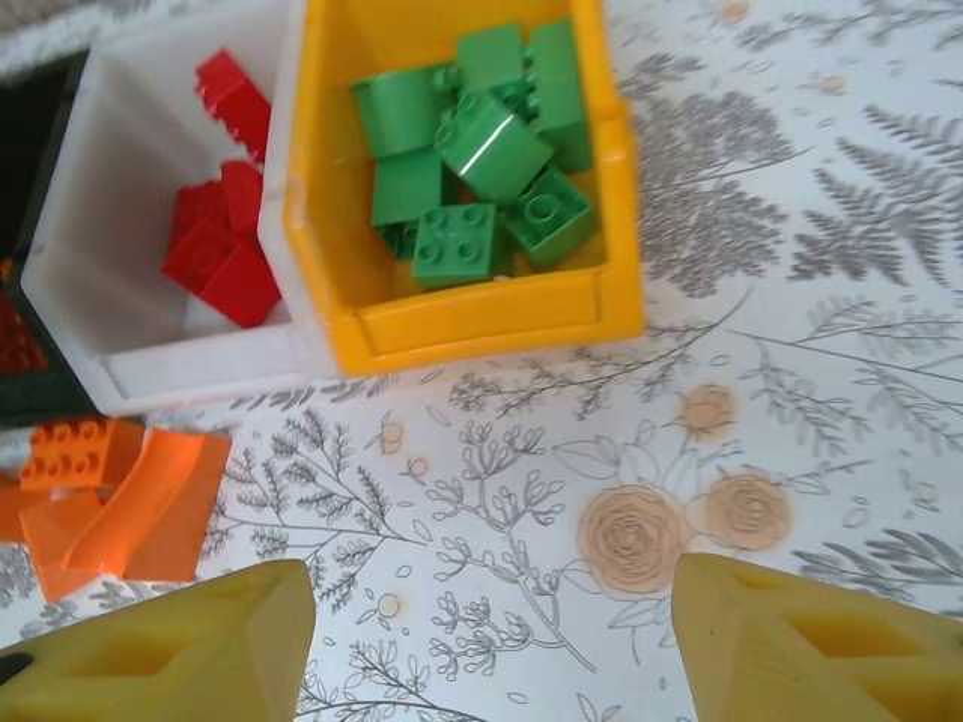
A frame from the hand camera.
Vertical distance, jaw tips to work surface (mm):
132
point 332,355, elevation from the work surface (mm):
39
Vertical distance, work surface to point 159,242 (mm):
28
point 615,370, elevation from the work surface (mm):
0
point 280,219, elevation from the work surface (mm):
78
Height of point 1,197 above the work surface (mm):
31
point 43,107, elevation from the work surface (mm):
64
